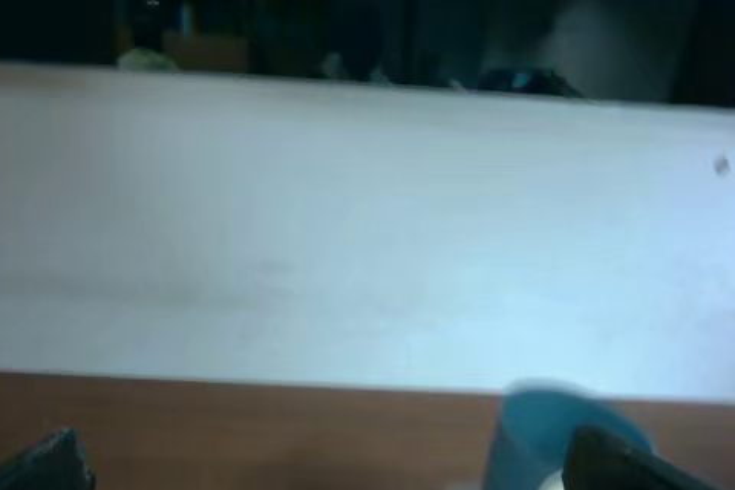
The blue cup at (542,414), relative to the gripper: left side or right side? Right, that's it.
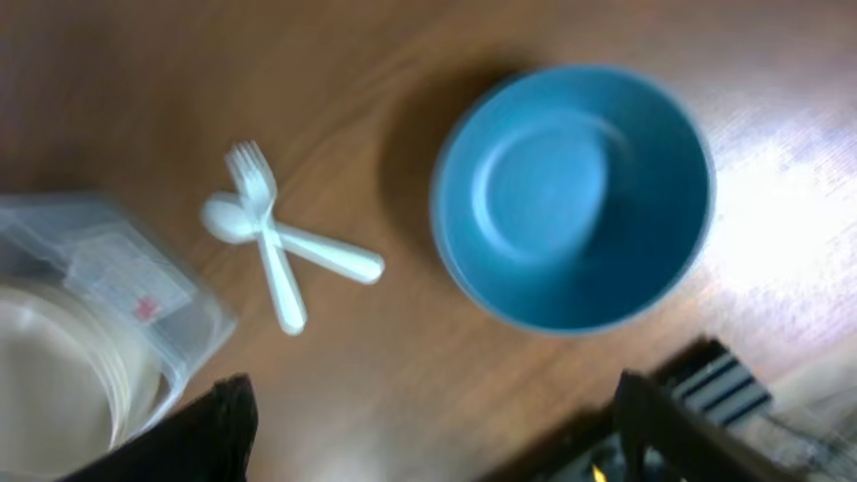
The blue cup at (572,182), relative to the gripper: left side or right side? Right, that's it.
